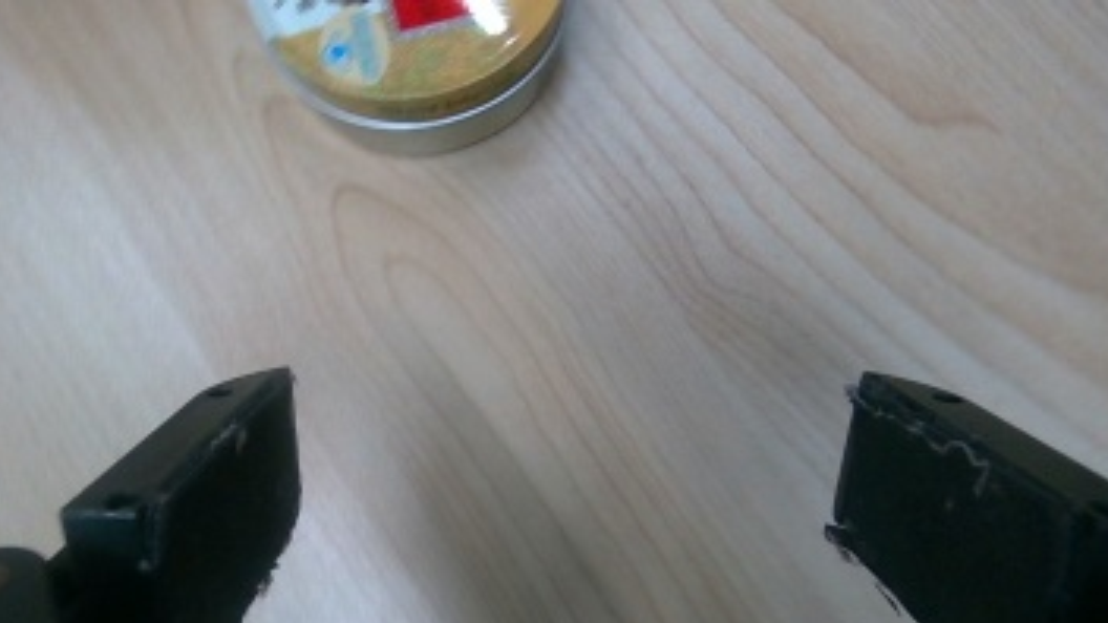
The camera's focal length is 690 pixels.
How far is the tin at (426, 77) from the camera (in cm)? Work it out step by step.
Real span ≈ 5.3 cm
Edges: (291, 77), (542, 77)
Span in pixels = 542 − 291 = 251 px
Distance from the camera = focal length × real span ÷ span in pixels = 690 × 5.3 ÷ 251 = 14.6 cm
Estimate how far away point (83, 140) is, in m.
0.166
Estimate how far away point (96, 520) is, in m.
0.062
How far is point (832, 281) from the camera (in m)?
0.156
